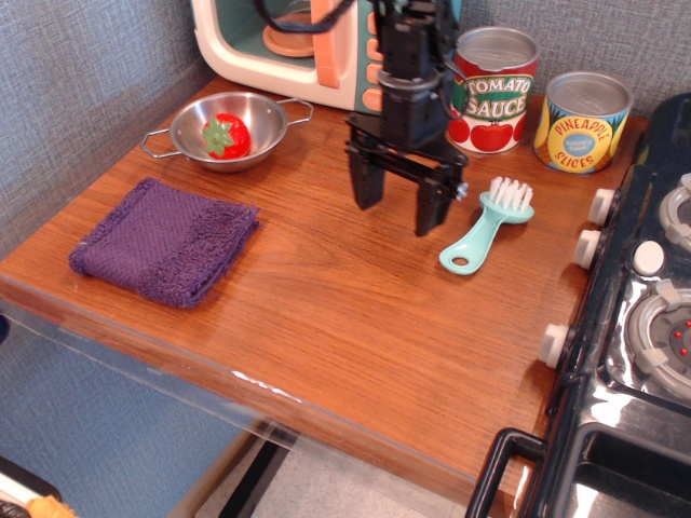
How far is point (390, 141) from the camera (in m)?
0.449
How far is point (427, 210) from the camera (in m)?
0.453
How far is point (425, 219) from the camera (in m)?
0.458
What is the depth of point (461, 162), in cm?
42.6
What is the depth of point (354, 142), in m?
0.479
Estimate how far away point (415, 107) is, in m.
0.425
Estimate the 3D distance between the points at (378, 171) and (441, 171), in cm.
6.9
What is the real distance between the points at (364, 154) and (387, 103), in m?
0.048
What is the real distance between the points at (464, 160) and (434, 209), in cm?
4.1
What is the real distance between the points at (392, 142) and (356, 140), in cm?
4.2
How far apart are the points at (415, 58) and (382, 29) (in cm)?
3.1
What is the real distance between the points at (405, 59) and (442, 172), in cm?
7.7
